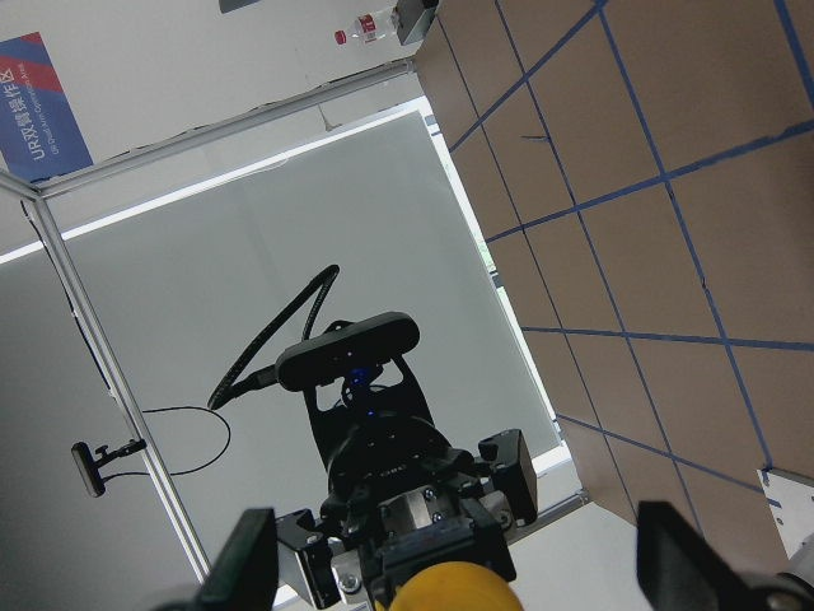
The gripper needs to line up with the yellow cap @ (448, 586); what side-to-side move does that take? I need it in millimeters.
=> 2 to the left
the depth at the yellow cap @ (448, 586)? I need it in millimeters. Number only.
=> 151
